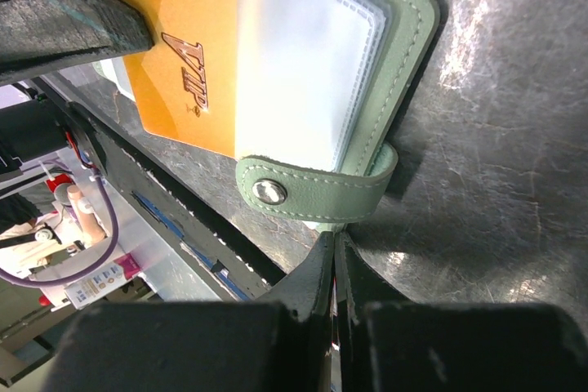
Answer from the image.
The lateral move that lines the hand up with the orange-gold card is 2.3 inches to the left.
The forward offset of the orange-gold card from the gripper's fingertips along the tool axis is 1.5 inches.
